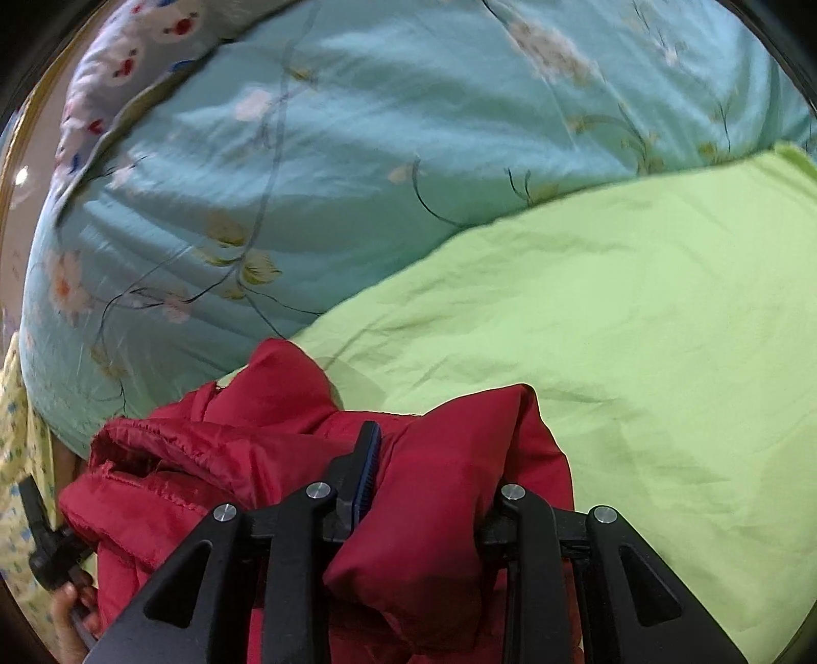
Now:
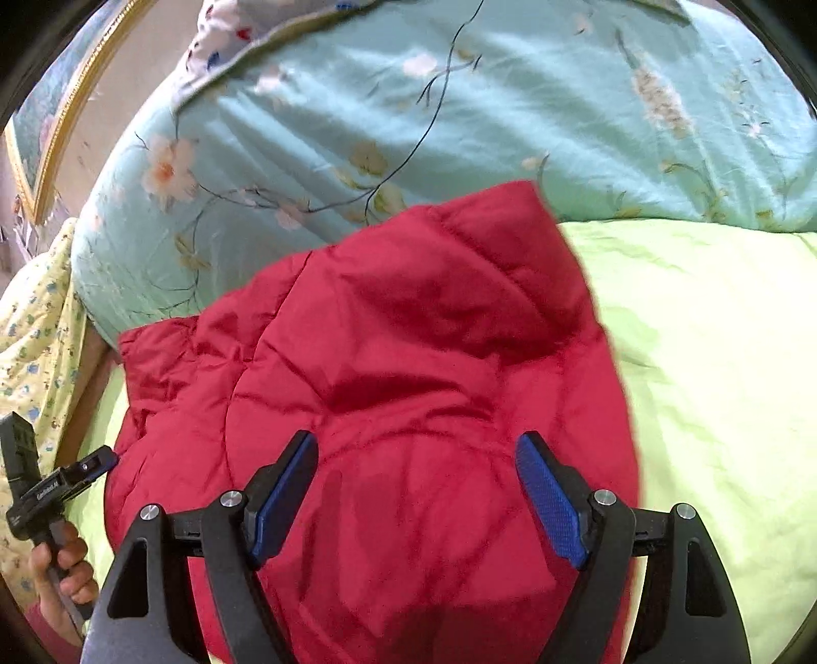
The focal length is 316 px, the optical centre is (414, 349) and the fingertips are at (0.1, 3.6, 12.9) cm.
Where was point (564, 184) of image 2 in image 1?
[449, 185]
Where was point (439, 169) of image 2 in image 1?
[297, 217]
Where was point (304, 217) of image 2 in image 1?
[188, 307]
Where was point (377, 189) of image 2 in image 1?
[243, 260]
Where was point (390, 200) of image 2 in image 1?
[259, 267]
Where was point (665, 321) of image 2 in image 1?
[614, 325]
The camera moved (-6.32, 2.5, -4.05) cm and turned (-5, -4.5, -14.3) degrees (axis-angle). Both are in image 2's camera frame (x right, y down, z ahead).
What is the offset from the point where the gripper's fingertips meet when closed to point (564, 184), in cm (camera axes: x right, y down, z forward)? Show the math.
Same point in image 1: (449, 185)
Lens distortion: too large to triangulate
Depth by eye ≈ 23.1 cm
Right of the camera ≈ 13.4 cm
Down from the camera ≈ -14.8 cm
From the fingertips = (right, down, depth) - fingertips = (13.4, -14.8, 23.1) - (0.1, 3.6, 12.9) = (13.3, -18.4, 10.2) cm
Would closing now pinch that exact spot? no
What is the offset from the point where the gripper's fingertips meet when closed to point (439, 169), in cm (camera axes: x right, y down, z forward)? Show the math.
Same point in image 1: (297, 217)
Lens distortion: too large to triangulate
Depth by eye ≈ 24.3 cm
Right of the camera ≈ 2.2 cm
Down from the camera ≈ -15.6 cm
From the fingertips = (right, down, depth) - fingertips = (2.2, -15.6, 24.3) - (0.1, 3.6, 12.9) = (2.1, -19.2, 11.4) cm
Would closing now pinch that exact spot? no
